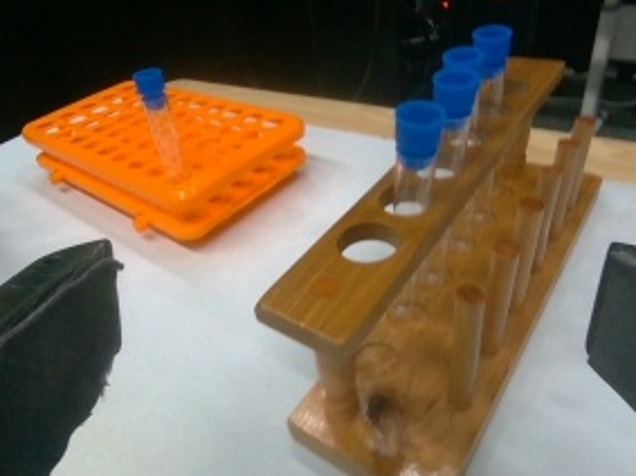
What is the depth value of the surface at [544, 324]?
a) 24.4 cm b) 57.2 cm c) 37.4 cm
a
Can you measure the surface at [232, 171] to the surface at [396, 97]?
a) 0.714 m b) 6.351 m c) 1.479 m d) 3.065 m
c
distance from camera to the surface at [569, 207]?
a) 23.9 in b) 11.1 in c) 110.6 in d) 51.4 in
b
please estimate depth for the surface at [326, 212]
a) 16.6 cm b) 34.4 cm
b
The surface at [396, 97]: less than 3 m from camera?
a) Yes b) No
a
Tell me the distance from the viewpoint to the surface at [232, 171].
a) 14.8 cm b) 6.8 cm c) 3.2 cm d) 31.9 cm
d
